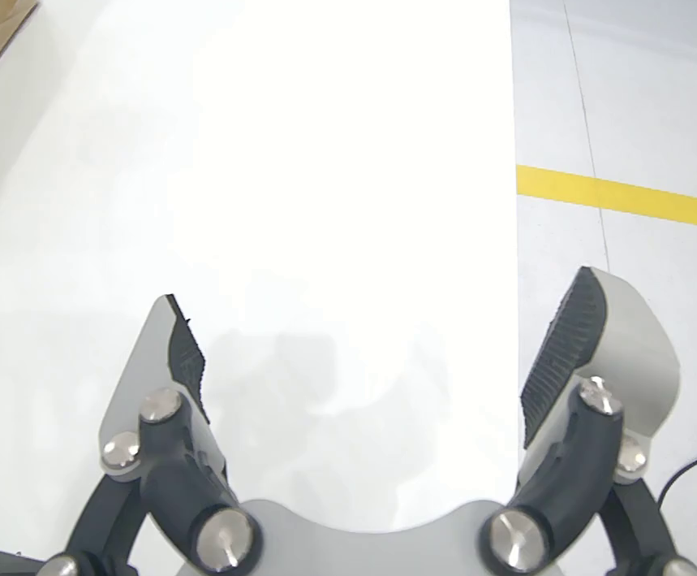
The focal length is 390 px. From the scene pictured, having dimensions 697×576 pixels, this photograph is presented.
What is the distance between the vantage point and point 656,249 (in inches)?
37.71

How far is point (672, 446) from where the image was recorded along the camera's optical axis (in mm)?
797

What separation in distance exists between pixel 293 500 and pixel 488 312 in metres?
0.145

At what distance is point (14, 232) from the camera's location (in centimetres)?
24.8

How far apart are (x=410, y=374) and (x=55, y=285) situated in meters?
0.210

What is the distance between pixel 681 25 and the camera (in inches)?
50.27

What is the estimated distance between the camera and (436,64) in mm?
303

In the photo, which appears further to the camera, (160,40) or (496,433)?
(160,40)

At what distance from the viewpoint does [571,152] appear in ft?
3.386

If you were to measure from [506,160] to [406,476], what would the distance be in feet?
0.719

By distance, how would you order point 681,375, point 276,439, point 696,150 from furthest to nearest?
point 696,150 > point 681,375 > point 276,439

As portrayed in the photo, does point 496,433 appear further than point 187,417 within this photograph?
Yes

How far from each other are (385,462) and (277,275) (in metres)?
0.120

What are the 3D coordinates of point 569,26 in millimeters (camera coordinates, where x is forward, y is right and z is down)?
(1215, 768, -908)

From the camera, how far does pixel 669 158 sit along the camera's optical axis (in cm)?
104.7

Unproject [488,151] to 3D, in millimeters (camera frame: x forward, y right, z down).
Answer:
(277, 103, -97)

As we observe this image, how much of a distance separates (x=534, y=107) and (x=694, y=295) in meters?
0.676

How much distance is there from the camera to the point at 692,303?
0.911m

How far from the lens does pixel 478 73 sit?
30.2cm

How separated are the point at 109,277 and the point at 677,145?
1.487 metres

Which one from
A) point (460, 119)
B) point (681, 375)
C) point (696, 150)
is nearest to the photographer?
point (460, 119)

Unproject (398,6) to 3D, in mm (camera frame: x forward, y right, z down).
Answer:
(323, 41, -245)
